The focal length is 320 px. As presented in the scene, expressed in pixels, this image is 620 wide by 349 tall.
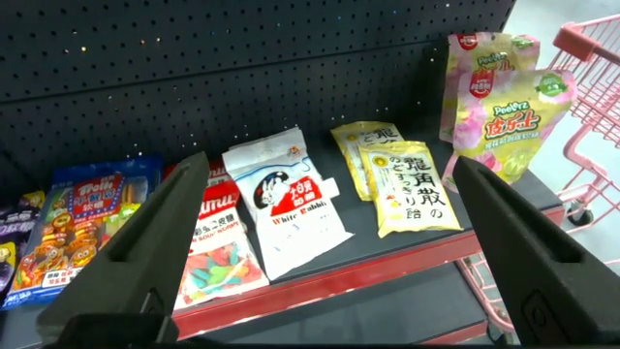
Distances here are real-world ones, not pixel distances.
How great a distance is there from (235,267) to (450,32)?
1.783 feet

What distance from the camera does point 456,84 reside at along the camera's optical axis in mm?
578

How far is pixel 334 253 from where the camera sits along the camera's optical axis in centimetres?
47.0

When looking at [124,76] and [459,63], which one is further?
[459,63]

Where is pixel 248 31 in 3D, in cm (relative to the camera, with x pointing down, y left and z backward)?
(-22.3, 9.1, -47.3)

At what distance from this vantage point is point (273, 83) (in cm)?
54.4

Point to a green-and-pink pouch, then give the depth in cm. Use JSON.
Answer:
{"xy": [504, 107], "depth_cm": 46.2}

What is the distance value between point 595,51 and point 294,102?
47.5cm

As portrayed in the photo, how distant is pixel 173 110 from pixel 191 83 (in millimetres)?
55

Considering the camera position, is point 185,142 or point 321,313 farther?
point 321,313

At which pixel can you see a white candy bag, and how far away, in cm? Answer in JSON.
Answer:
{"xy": [290, 203], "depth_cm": 48.7}

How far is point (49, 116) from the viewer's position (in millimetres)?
477

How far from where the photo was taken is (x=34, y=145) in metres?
0.50

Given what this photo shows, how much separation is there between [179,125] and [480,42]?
54.7cm

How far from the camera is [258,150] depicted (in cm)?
53.0

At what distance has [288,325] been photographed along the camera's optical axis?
0.78 m

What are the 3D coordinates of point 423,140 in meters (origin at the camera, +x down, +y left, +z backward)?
(-0.081, -0.227, -0.631)

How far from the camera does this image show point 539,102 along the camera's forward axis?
45.9cm
